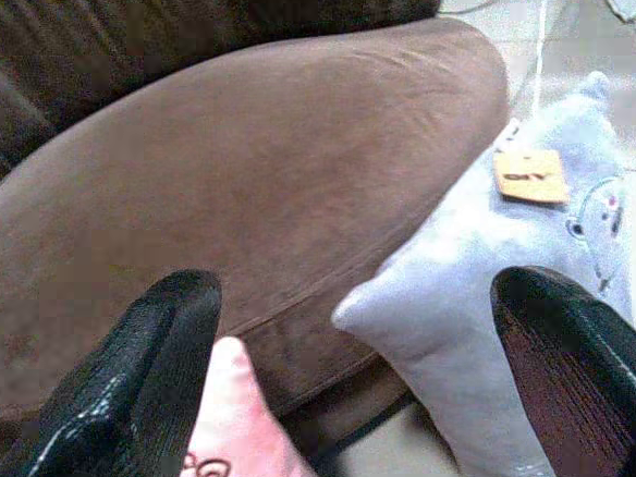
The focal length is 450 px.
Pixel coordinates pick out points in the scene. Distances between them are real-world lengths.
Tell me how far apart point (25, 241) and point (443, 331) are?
350 mm

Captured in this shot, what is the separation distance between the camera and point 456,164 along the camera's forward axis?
37.2cm

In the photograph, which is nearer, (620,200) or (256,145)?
(620,200)

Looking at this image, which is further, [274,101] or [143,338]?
[274,101]

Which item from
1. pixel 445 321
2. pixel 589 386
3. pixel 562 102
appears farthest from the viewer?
pixel 562 102

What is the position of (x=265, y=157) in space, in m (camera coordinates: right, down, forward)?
(-0.045, -0.068, 0.380)

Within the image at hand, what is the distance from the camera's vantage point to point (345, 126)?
0.39m

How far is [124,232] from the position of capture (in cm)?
35.4

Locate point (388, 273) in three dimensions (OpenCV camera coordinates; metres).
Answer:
(0.044, 0.022, 0.278)

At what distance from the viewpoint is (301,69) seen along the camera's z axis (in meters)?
0.49

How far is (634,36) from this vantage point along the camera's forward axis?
3.577 ft

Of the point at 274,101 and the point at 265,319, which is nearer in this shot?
the point at 265,319

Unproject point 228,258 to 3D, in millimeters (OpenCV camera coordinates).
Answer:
(-65, 15, 323)

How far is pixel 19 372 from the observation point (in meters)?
0.32

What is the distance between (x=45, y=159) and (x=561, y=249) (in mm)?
543

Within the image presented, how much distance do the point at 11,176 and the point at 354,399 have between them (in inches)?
18.95

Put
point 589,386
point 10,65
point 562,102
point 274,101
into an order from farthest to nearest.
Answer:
point 10,65
point 274,101
point 562,102
point 589,386

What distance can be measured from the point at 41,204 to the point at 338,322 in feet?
1.02

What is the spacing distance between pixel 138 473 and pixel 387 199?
29.1cm

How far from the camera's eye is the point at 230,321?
304 millimetres

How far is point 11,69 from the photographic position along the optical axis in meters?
0.59

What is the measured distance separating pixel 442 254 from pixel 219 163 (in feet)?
0.68

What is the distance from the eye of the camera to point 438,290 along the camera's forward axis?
27.6cm
